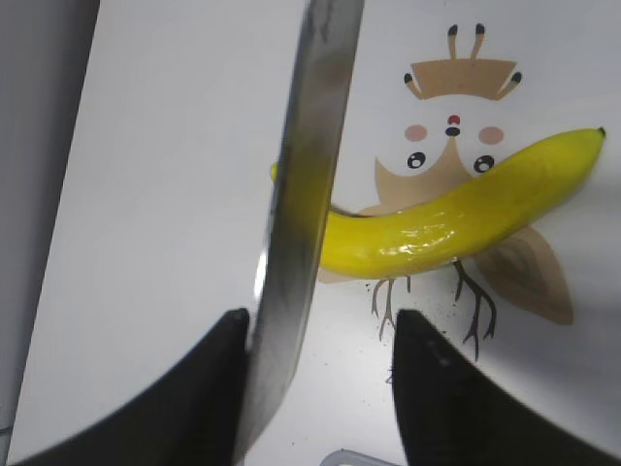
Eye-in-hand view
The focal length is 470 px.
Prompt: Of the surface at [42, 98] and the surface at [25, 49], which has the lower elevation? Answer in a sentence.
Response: The one that's lower is the surface at [42, 98].

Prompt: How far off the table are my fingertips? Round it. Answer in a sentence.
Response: The tool tip's height over the table is 17 cm.

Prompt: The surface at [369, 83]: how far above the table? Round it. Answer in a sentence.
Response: Measured up from the table, the surface at [369, 83] is at 0 cm.

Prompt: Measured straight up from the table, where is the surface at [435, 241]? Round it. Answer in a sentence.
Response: Relative to the table, the height of the surface at [435, 241] is 4 cm.

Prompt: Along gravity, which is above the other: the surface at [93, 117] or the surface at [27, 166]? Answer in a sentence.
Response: The one that's higher is the surface at [27, 166].

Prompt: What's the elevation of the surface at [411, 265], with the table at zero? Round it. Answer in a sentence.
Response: Measured up from the table, the surface at [411, 265] is at 3 cm.

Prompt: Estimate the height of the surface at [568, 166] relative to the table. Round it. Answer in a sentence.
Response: The surface at [568, 166] is 2 cm above the table.

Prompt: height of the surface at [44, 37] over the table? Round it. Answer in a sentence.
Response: The surface at [44, 37] is 3 cm above the table.

